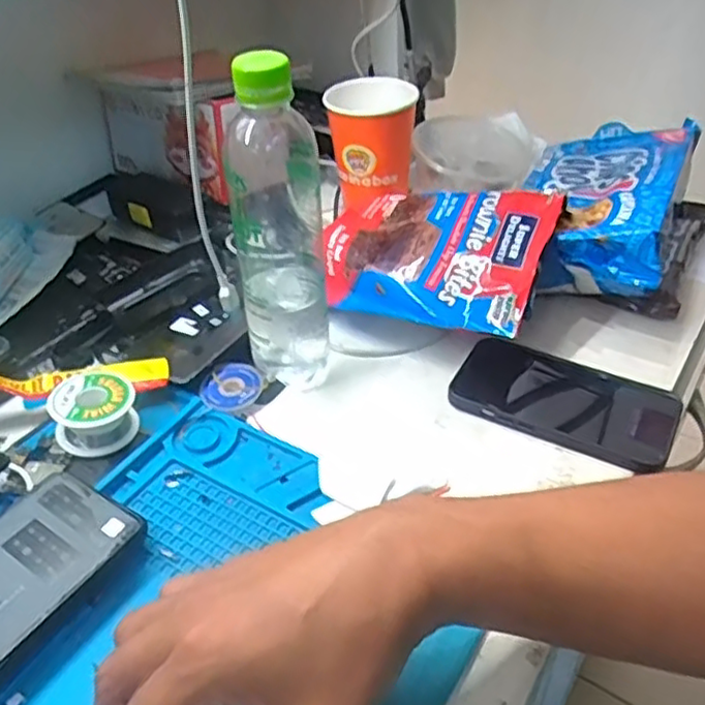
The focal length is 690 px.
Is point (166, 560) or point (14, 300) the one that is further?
point (14, 300)

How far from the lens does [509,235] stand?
20.82 inches

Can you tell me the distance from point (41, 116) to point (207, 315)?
31.3cm

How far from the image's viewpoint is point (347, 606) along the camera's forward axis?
0.888ft

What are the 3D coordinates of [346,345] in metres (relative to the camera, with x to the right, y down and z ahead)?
(-0.005, -0.005, 0.554)

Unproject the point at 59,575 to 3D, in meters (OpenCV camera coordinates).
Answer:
(-0.157, 0.119, 0.369)

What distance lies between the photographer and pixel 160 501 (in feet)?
1.444

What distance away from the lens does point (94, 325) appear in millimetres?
568

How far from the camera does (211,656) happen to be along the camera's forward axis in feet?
0.860

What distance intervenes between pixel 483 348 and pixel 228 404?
19.3 cm

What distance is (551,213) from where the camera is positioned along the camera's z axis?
0.529m

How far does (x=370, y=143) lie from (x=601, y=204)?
220 millimetres

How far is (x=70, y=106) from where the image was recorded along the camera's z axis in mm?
704

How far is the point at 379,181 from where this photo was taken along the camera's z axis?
25.73 inches

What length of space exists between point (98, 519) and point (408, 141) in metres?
0.431

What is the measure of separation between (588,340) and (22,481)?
422 mm

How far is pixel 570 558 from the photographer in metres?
0.295

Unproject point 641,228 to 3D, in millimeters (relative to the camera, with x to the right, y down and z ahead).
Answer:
(211, -90, 505)

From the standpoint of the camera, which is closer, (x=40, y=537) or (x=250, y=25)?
(x=40, y=537)

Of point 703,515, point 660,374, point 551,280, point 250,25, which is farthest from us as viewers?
point 250,25

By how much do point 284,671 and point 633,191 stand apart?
18.30 inches

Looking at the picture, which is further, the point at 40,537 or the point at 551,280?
the point at 551,280

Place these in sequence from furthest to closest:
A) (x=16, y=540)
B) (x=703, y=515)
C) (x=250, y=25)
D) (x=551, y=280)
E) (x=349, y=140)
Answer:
(x=250, y=25), (x=349, y=140), (x=551, y=280), (x=16, y=540), (x=703, y=515)
